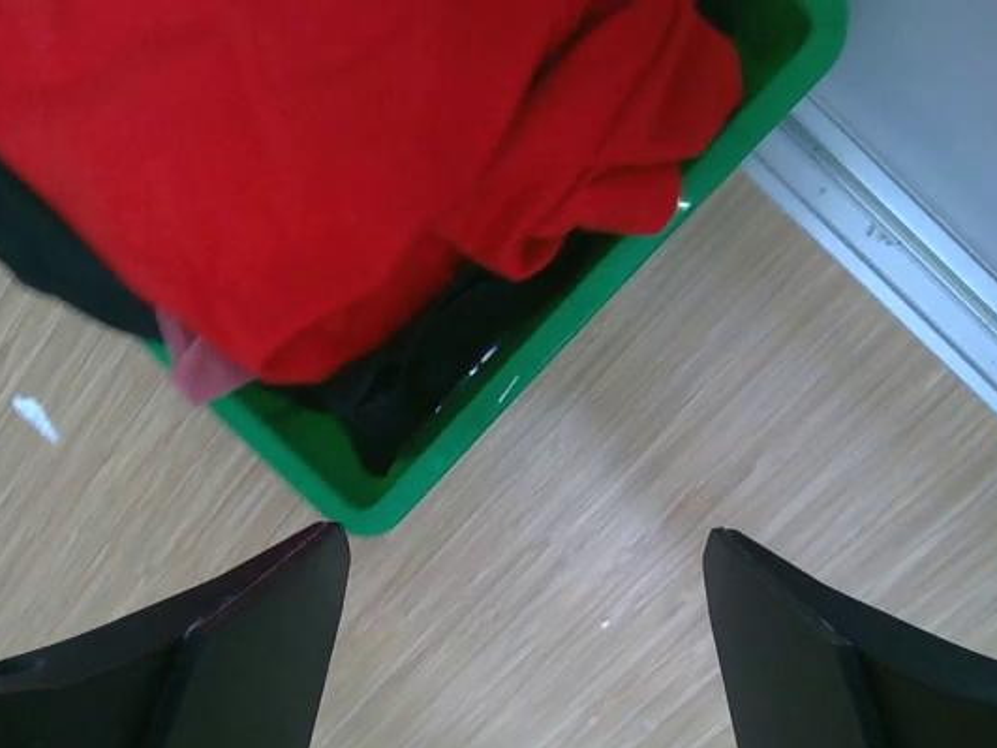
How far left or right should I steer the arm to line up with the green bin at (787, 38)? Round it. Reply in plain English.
The horizontal offset in the image from the tool tip to the green bin is 0.08 meters to the right.
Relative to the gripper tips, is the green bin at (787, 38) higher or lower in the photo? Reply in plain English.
The green bin at (787, 38) is higher in the photo.
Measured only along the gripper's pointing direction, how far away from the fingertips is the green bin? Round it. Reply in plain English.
The remaining forward travel before the fingers are even with the green bin is 0.17 meters.
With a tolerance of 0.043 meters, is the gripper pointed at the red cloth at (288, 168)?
no
